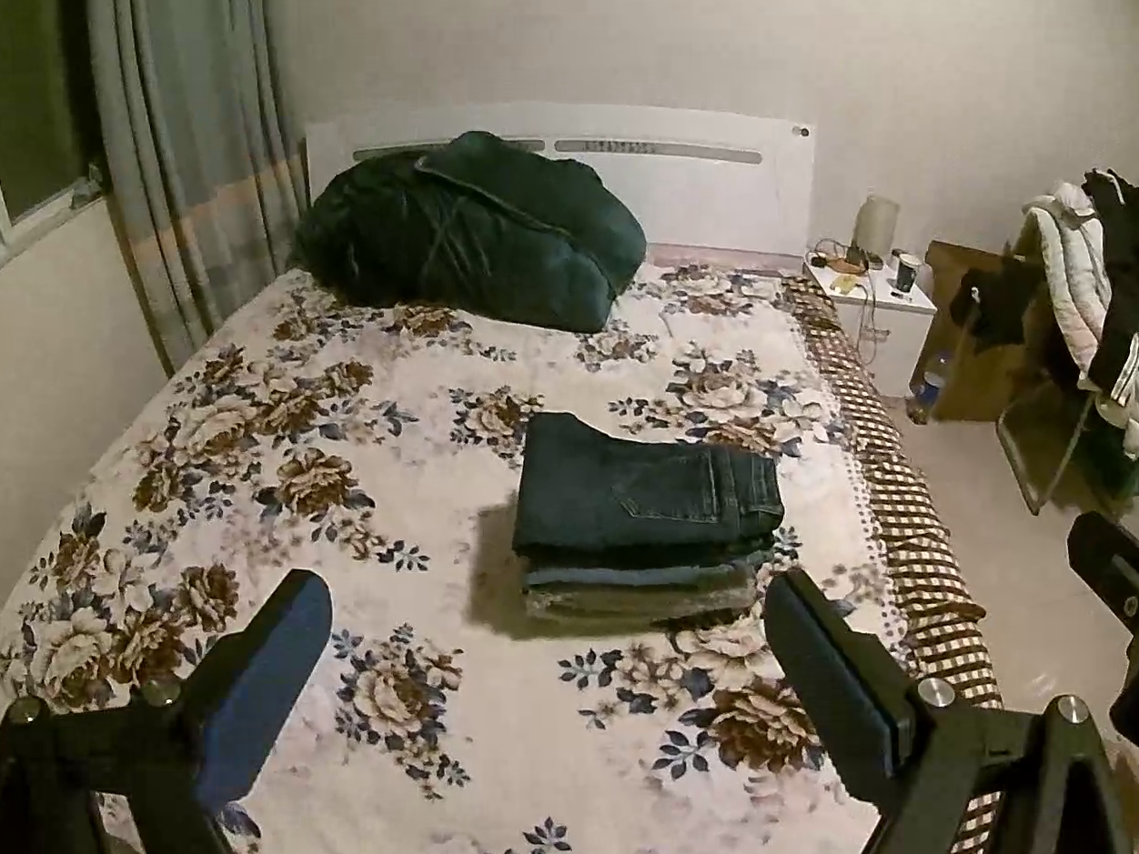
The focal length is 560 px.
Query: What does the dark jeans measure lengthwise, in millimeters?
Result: 323 mm
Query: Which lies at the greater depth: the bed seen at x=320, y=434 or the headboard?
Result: The headboard
